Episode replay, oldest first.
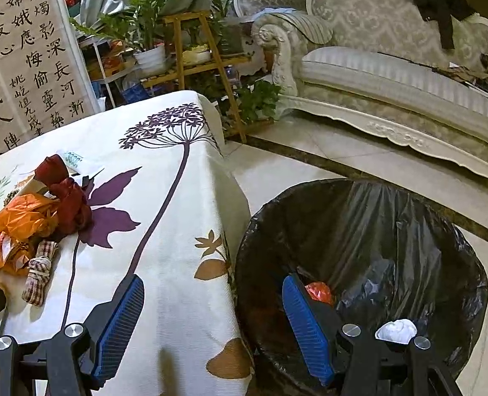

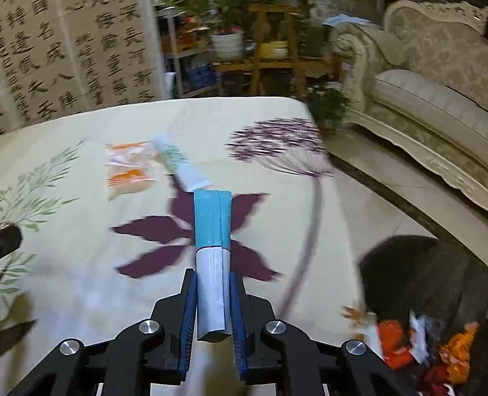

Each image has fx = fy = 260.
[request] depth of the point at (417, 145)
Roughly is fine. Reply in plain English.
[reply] Around 119 centimetres.
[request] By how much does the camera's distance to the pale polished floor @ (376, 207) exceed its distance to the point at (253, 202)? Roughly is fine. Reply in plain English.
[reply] Close to 87 centimetres.
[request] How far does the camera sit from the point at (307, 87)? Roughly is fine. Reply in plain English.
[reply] I'd estimate 138 centimetres.
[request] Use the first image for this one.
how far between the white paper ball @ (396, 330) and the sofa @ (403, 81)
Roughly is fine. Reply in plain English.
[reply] My estimate is 127 centimetres.
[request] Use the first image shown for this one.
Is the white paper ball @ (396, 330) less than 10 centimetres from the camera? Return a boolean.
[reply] False
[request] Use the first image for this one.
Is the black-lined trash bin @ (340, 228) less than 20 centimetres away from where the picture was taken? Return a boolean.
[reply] False
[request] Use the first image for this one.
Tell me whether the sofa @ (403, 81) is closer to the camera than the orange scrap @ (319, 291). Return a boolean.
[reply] False
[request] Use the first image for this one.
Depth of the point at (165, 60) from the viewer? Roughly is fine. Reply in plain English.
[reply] Maybe 108 centimetres.
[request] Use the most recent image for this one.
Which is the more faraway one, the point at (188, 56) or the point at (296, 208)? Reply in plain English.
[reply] It's the point at (188, 56).
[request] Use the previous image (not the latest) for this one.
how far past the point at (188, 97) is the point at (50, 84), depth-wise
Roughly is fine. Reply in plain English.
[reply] Close to 39 centimetres.
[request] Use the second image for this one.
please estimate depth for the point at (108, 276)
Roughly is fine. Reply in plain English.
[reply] 16 centimetres.
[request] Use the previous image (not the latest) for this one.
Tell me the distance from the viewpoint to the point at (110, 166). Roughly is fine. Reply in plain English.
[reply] It's 25 centimetres away.
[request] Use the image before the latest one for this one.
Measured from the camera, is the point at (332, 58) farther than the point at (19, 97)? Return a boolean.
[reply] True
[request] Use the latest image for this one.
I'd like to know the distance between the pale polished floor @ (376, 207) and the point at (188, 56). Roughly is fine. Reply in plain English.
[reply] It comes to 121 centimetres.
